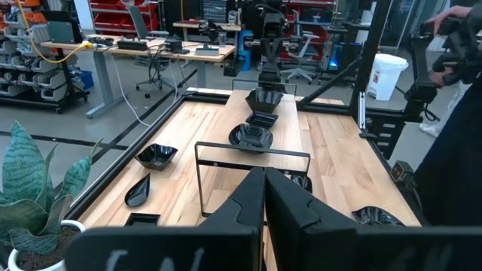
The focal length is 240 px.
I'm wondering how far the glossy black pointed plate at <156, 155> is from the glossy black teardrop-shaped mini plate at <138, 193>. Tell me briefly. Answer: It's about 13.4 centimeters.
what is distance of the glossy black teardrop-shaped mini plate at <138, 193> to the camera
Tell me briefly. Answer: About 54.8 centimeters from the camera.
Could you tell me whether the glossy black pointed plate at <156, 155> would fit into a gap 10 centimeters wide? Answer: yes
